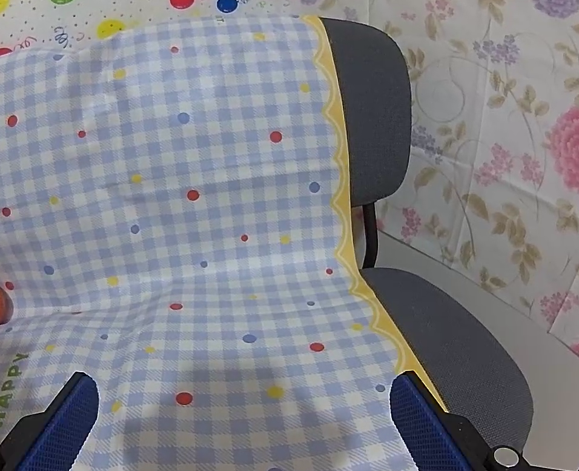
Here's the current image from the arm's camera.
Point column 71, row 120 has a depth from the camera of thirty-nine centimetres.
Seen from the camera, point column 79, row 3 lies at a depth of forty-eight centimetres.
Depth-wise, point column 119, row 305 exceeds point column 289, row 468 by nineteen centimetres.
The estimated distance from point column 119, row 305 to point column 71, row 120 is twenty-five centimetres.
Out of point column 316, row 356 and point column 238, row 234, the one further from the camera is point column 238, row 234.
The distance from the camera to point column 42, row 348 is thirty-five centimetres.
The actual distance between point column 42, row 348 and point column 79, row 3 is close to fifty-six centimetres.
